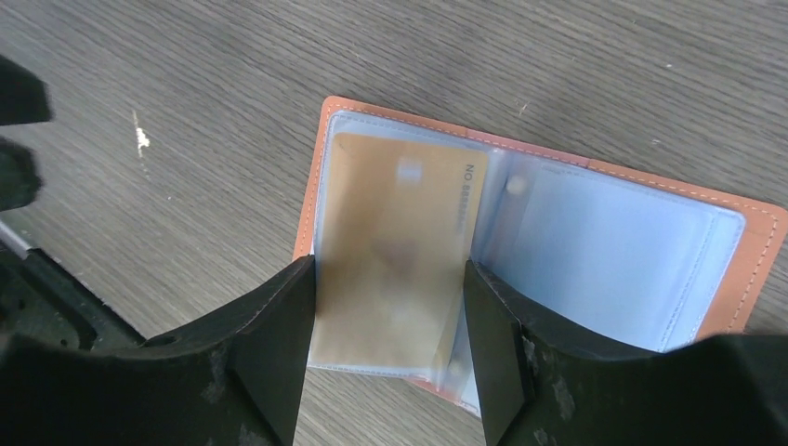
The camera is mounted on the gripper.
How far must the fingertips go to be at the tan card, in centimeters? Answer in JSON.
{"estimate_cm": 1.1}
